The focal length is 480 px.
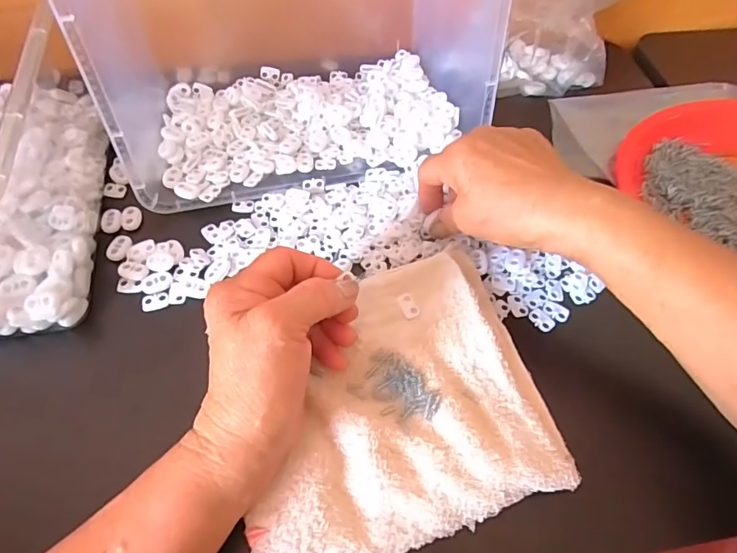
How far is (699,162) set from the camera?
42.9 centimetres

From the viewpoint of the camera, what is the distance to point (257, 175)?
0.41 m

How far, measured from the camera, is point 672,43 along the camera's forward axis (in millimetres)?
602

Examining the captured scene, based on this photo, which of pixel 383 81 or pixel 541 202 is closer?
pixel 541 202

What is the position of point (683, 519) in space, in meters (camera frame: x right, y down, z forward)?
(0.186, 0.143, 0.282)

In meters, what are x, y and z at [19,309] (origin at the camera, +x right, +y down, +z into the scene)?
(-0.232, 0.022, 0.318)

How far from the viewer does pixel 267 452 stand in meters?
0.24

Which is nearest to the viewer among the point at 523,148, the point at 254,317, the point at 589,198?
the point at 254,317

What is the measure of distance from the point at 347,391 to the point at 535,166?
18.3 cm

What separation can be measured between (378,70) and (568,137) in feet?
0.64

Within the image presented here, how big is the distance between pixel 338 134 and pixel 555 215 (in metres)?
0.23

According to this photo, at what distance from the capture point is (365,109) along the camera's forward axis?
0.45 metres

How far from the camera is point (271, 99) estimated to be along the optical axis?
1.517ft

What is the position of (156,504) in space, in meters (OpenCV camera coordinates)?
(-0.096, 0.104, 0.217)

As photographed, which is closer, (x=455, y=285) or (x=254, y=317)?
(x=254, y=317)

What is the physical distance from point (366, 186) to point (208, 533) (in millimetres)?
283

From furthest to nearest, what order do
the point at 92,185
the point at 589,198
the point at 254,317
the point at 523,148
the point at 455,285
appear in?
the point at 92,185, the point at 455,285, the point at 523,148, the point at 589,198, the point at 254,317

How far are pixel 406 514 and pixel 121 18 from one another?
0.44 metres

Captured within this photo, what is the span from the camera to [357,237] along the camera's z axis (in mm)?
384

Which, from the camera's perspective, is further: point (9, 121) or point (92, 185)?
point (92, 185)

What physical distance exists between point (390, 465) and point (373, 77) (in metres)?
0.37

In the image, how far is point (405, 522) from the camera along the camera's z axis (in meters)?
0.26

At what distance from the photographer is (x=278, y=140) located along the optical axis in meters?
0.43
